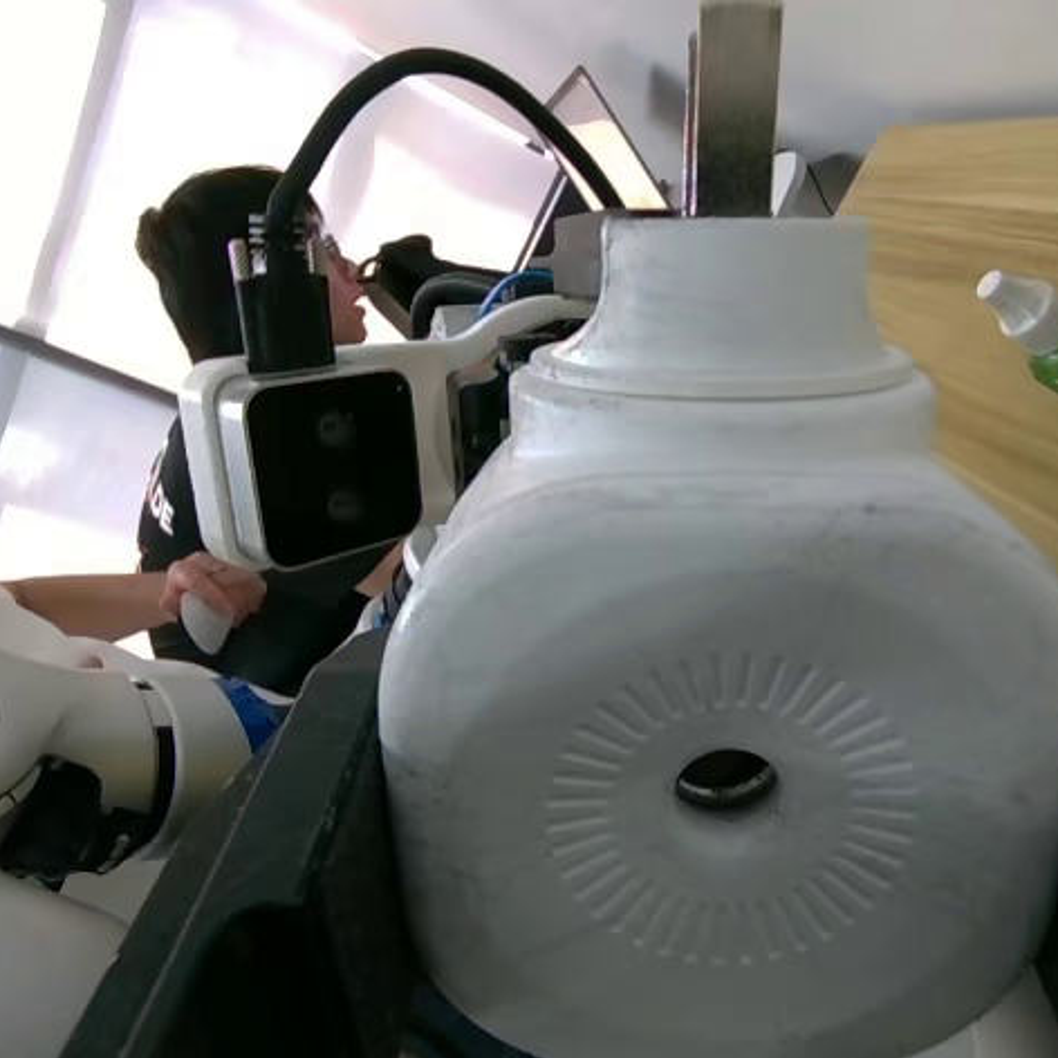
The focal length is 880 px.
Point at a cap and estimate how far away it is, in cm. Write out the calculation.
Pixel: (1036, 312)
Edge pixels: (1013, 338), (1039, 281)
Apparent size = sqrt((1039 - 1013)^2 + (338 - 281)^2) = 63 px
True size: about 2.5 cm
Depth = focal length * true size / apparent size = 880 * 2.5 / 63 = 34.9 cm
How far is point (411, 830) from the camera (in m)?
0.069
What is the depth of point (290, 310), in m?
0.187
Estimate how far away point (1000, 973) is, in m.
0.073
